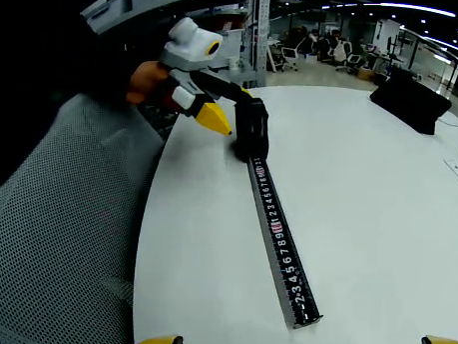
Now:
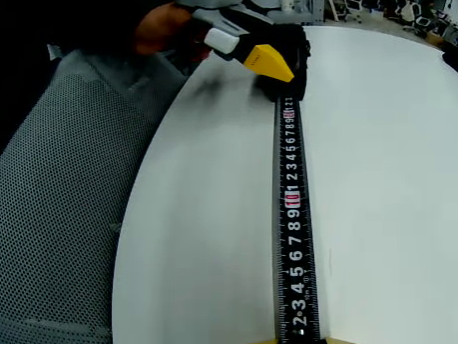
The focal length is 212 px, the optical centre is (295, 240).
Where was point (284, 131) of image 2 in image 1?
[259, 184]
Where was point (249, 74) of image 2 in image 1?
[219, 139]
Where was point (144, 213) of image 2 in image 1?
[155, 253]
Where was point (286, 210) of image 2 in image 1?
[273, 236]
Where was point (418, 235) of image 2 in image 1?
[363, 238]
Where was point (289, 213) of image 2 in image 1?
[275, 237]
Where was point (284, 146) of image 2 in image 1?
[262, 195]
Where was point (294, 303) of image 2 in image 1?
[292, 291]
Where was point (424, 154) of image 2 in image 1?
[359, 185]
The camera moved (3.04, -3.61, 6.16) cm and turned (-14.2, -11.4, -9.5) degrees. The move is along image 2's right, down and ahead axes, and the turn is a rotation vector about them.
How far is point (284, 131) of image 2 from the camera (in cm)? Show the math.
In image 1: (259, 184)
Lens distortion: too large to triangulate
Estimated depth ≈ 16.7 cm
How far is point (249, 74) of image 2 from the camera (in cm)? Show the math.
In image 1: (219, 139)
Lens distortion: too large to triangulate
Estimated depth ≈ 22.9 cm
